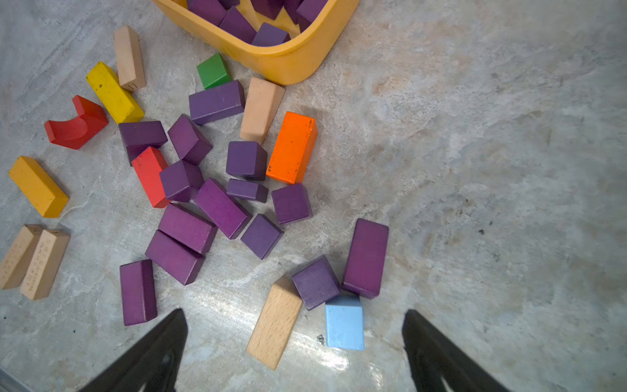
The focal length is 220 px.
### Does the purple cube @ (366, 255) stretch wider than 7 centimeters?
No.

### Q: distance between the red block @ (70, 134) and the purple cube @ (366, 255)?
Roughly 38.5 centimeters.

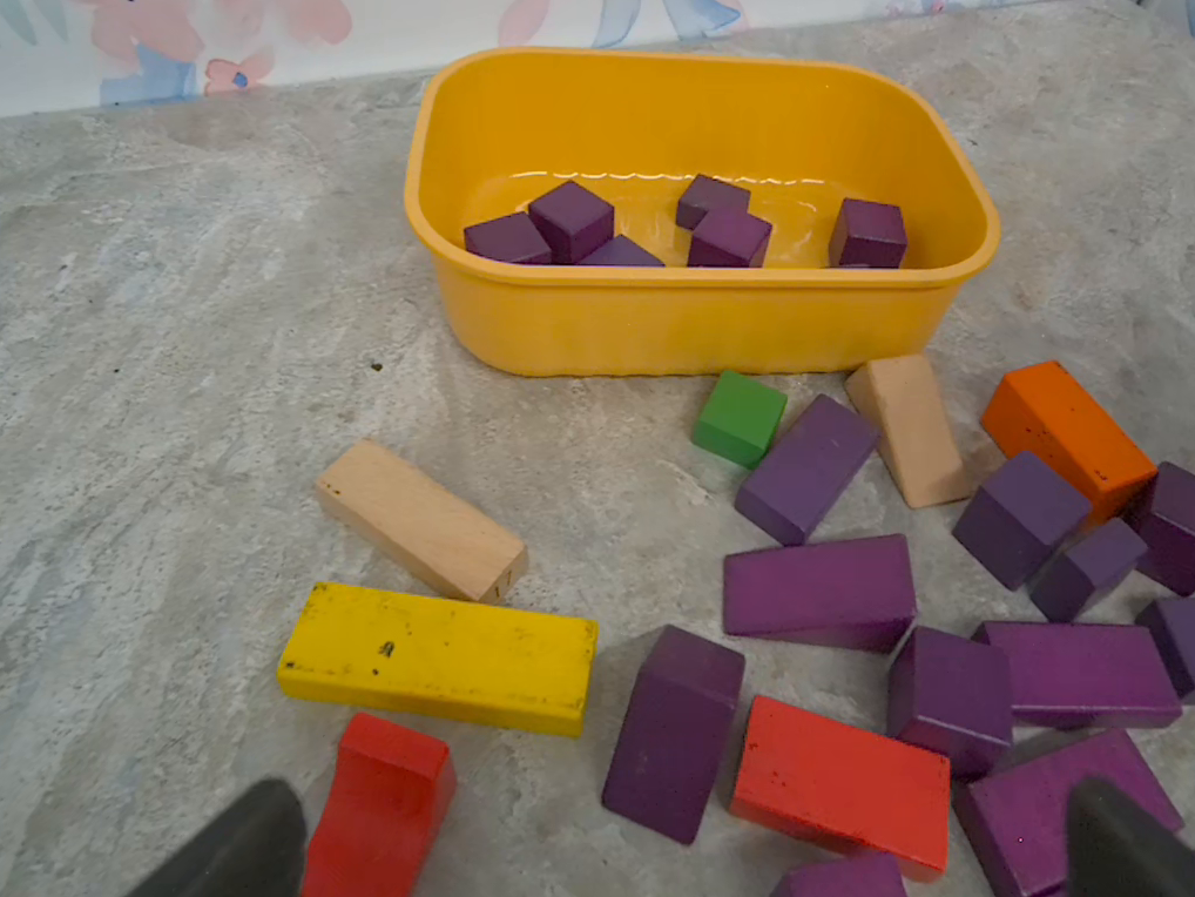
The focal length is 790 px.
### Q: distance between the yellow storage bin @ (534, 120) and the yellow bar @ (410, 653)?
Roughly 25.5 centimeters.

